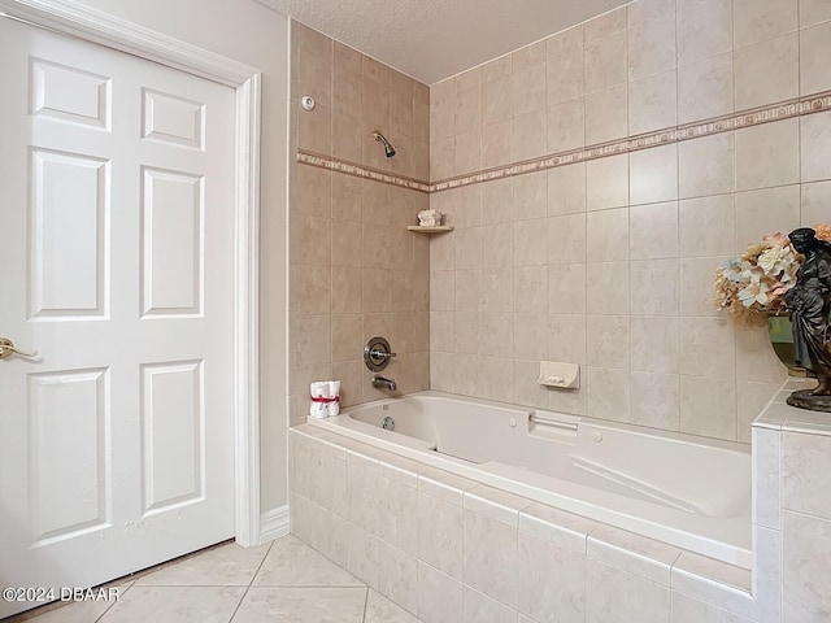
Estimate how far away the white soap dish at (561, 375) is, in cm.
231.6
